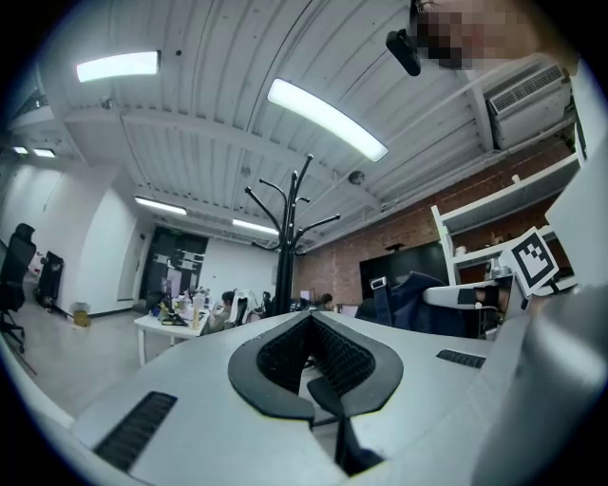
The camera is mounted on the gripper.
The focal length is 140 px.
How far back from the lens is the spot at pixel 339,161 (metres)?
About 1.88 m
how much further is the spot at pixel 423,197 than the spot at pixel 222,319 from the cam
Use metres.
About 0.49 m
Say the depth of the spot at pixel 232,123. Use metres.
About 1.32 m
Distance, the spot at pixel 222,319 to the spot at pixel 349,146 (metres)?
About 2.60 m
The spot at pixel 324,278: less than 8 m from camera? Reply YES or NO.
YES
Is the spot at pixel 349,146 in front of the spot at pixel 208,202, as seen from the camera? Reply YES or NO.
YES
